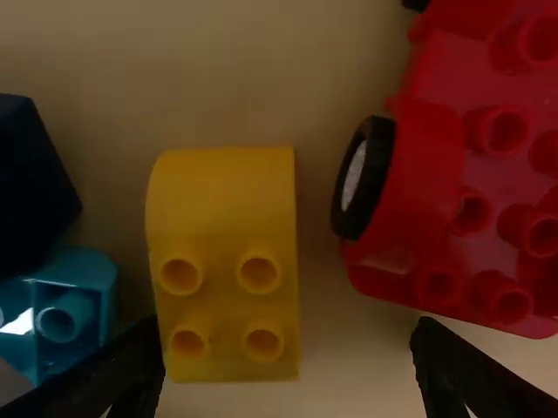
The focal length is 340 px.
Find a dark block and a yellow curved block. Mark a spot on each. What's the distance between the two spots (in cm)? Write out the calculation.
Dark block: pixel (30, 186), depth ≈ 7.2 cm
Yellow curved block: pixel (228, 262), depth ≈ 7.1 cm
Gap across the image ≈ 4.5 cm
Depth gap = 7.2 - 7.1 = 0.1 cm
Distance = sqrt(gap across the image^2 + depth gap^2) = sqrt(4.5^2 + 0.1^2) = 4.5 cm
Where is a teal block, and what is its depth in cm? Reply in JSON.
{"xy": [64, 310], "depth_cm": 7.7}
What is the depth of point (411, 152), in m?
0.06
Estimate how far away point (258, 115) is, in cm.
8.5
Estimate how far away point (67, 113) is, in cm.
8.6
